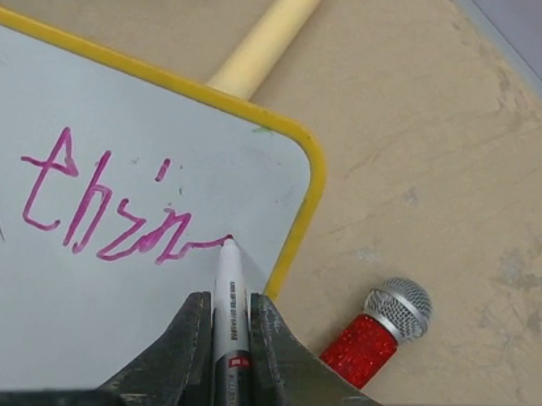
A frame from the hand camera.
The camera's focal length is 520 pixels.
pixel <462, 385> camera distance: 42.8cm
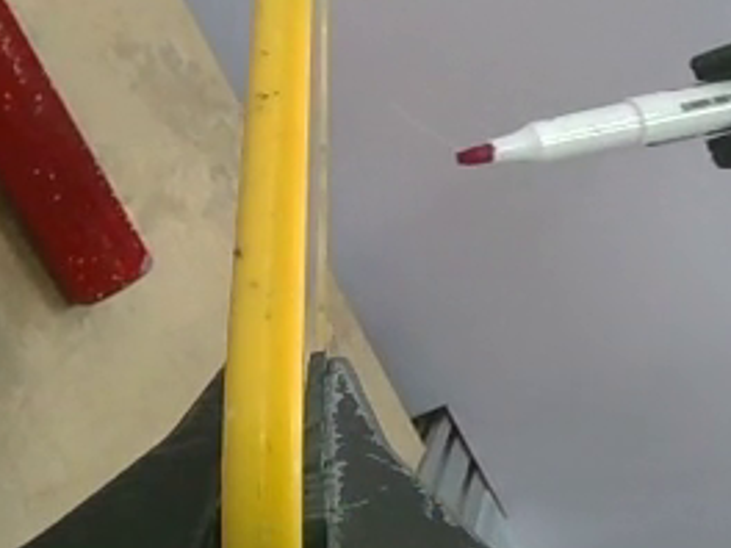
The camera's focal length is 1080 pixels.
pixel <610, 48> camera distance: 68.7cm
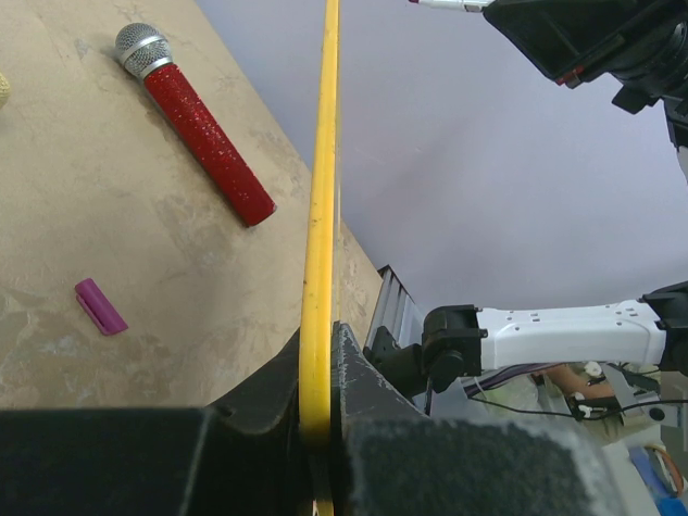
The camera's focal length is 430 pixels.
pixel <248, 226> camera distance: 49.0cm
